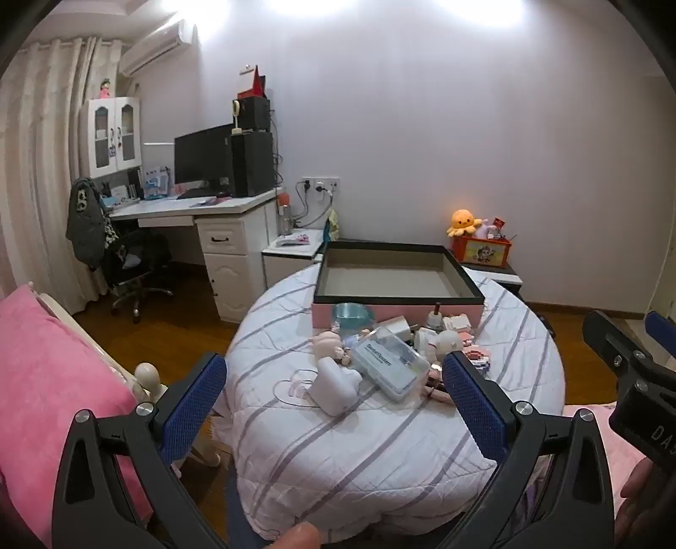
**Question:** How far are the surface at column 363, row 337 and the surface at column 150, row 188 from each other? Answer in centimetres.
**Answer:** approximately 231.9 cm

**Question:** Estimate the camera's range to the surface at column 465, row 112. Answer in centimetres.
**Answer:** approximately 113.4 cm

**Question:** Which is more close to camera, the surface at column 431, row 374 or the surface at column 150, row 188?
**Answer:** the surface at column 431, row 374

**Question:** is the surface at column 324, row 491 closer than 40 cm to the camera
**Answer:** yes

**Question:** Work out how far the surface at column 313, row 151 is from the camera's viewpoint. Answer in centimetres.
**Answer:** approximately 145.8 cm

**Question:** The surface at column 363, row 337 nearer to the lens than the surface at column 454, row 441?
**Answer:** no

